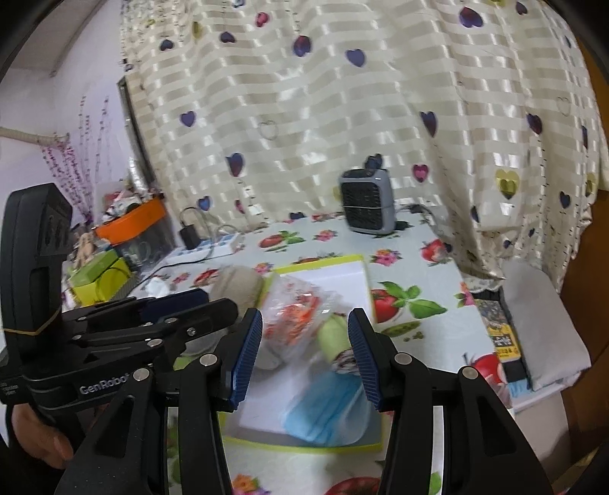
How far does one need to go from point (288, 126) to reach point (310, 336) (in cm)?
49.0

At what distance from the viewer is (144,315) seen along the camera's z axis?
139mm

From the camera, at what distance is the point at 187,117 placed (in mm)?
528

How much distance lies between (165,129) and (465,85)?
2.521 feet

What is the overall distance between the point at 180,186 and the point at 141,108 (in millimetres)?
320

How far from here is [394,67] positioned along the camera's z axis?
38.1cm

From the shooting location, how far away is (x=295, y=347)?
0.210 metres

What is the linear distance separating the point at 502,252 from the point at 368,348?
0.699 meters

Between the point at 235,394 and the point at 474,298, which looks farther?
the point at 474,298

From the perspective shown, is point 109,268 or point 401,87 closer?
point 401,87

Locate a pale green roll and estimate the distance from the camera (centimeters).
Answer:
[335, 331], 20.8 centimeters

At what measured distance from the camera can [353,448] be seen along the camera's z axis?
13.1 cm

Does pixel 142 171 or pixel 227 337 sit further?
pixel 142 171

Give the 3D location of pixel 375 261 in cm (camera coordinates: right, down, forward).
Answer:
(12.5, 1.0, 38.9)

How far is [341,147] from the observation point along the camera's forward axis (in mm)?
521

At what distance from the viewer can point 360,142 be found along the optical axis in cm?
50.2

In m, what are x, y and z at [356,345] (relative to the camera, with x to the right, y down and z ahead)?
(0.025, 0.042, 0.102)

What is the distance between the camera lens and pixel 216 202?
0.663 m
